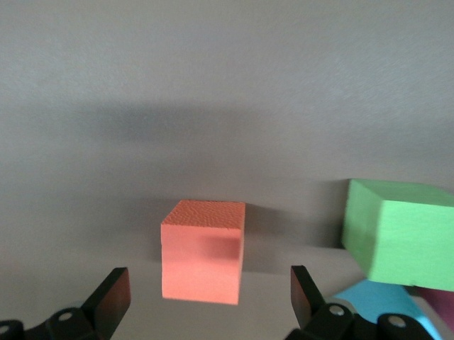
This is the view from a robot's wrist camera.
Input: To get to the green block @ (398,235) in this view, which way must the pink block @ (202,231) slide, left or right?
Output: Right.
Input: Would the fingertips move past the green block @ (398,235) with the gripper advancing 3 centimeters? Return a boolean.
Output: True
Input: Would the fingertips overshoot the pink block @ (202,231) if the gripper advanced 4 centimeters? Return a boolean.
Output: True
